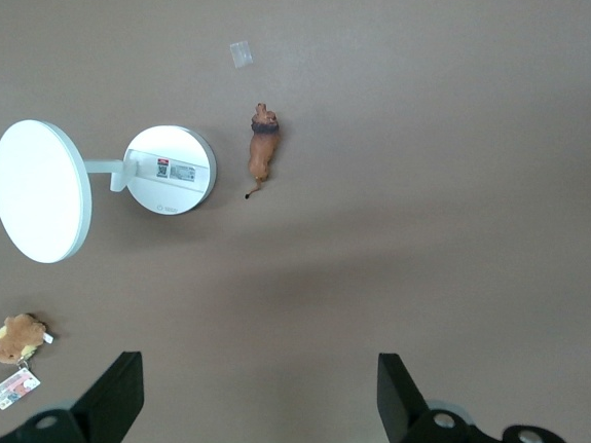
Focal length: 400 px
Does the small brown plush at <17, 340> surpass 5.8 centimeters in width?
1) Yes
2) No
1)
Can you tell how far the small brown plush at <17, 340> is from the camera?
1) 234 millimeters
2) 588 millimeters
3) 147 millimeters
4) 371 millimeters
2)
